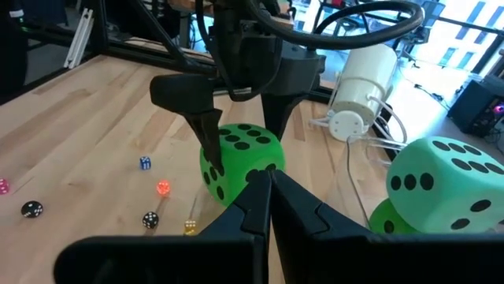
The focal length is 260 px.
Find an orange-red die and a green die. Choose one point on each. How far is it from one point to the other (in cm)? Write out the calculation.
Orange-red die: pixel (163, 184), depth ≈ 34.7 cm
Green die: pixel (250, 147), depth ≈ 27.8 cm
Offset across the image ≈ 12.9 cm
Depth offset = 34.7 − 27.8 = 6.9 cm
Straight-line distance = √(offset across the image² + depth offset²) = √(12.9² + 6.9²) = 14.6 cm
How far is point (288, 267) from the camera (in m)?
0.09
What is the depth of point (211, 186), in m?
0.31
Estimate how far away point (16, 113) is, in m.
0.42
